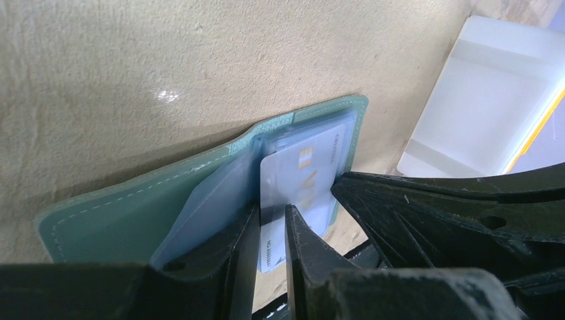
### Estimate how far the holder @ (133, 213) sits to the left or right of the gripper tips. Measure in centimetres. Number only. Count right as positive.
-4.5

